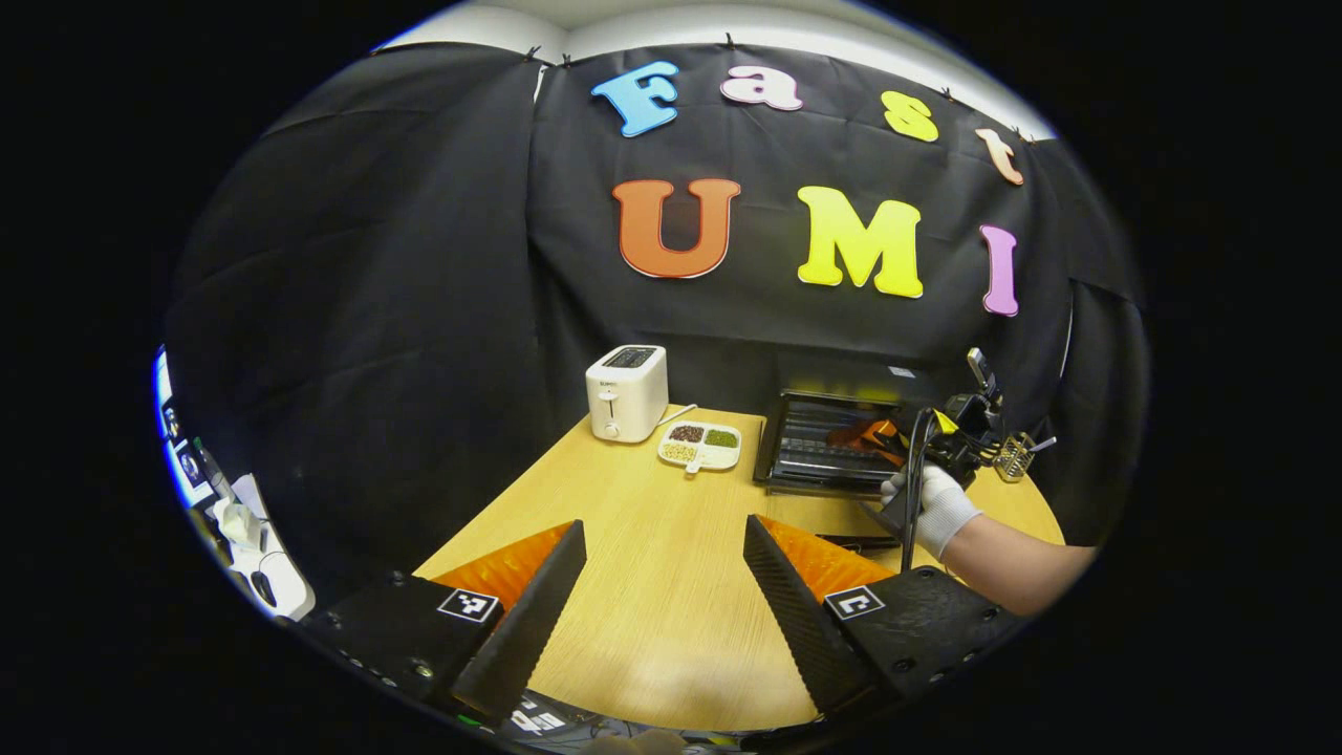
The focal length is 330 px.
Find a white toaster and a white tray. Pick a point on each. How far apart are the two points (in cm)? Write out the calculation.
White toaster: pixel (626, 375), depth ≈ 56.1 cm
White tray: pixel (715, 457), depth ≈ 56.4 cm
Difference in the image plane ≈ 22.1 cm
Depth difference = 56.4 - 56.1 = 0.3 cm
Total distance = √(difference in the image plane² + depth difference²) = √(22.1² + 0.3²) = 22.1 cm
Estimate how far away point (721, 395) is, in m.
0.797
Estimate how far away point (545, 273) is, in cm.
73.2
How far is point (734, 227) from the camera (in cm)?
65.7
